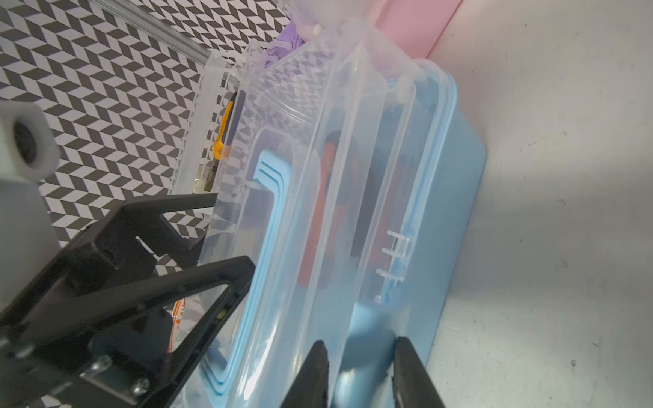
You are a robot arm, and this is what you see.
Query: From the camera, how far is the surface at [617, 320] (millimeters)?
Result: 111 millimetres.
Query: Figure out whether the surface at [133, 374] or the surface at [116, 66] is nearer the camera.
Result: The surface at [133, 374].
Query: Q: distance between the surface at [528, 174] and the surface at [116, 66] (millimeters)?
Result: 800 millimetres.
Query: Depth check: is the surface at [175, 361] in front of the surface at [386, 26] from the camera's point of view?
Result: Yep.
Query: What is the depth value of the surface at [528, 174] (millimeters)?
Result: 150 millimetres.
